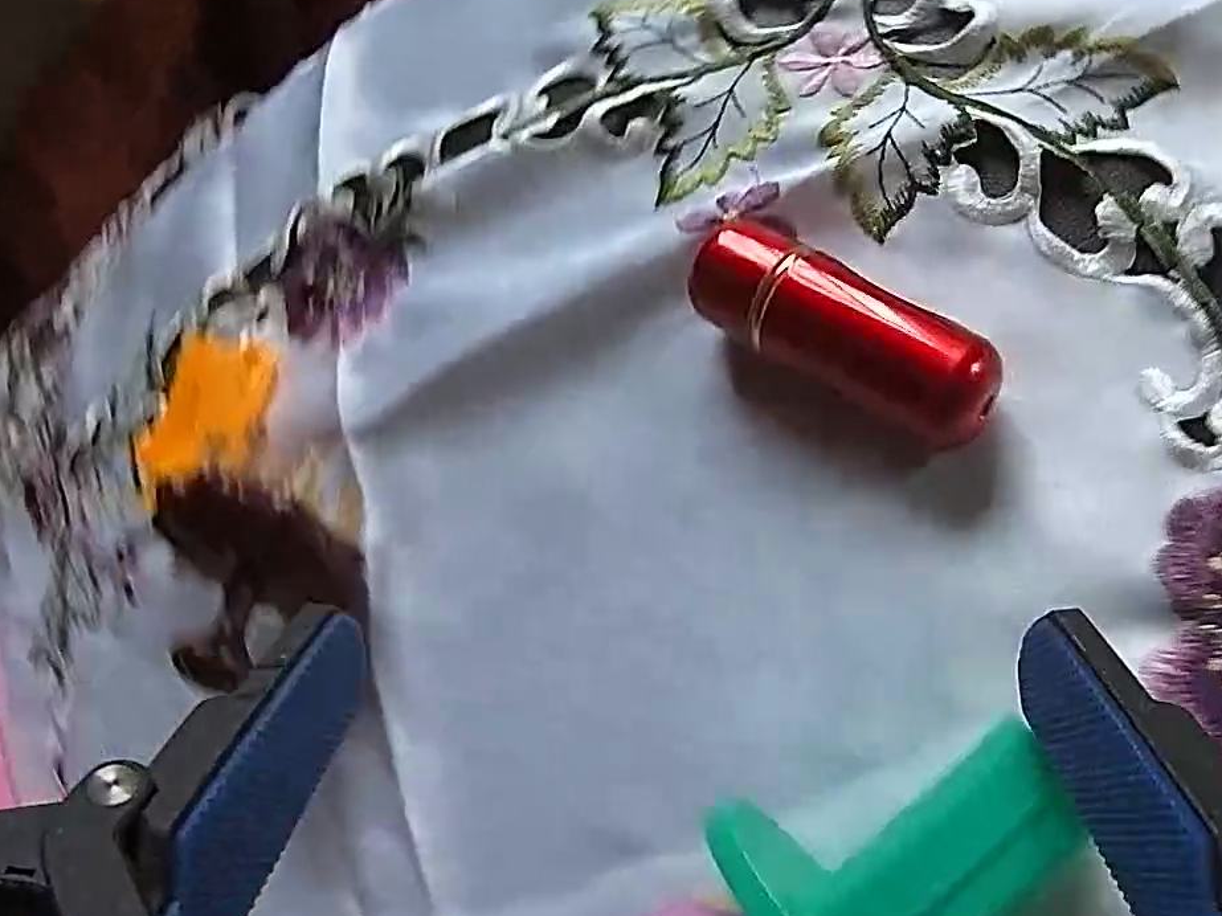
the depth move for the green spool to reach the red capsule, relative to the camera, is farther
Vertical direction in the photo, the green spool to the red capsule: up.
